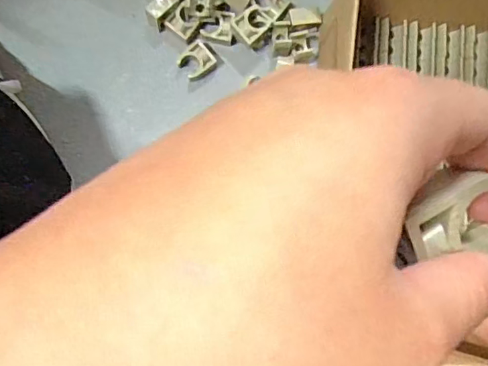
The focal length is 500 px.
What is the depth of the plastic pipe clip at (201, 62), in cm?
46.3
